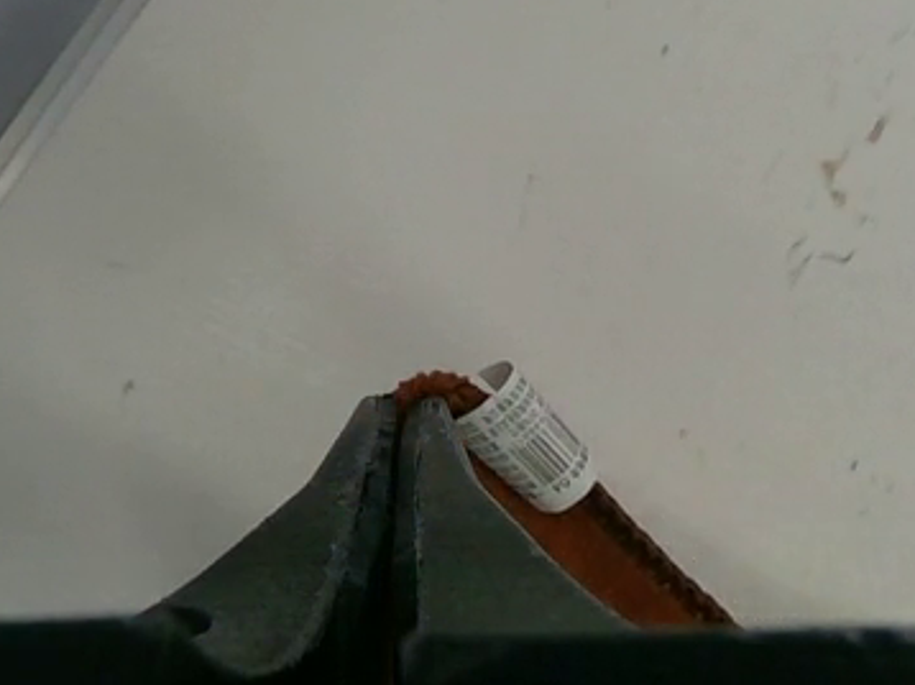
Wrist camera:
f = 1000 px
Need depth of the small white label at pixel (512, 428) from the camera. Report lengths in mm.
136 mm.
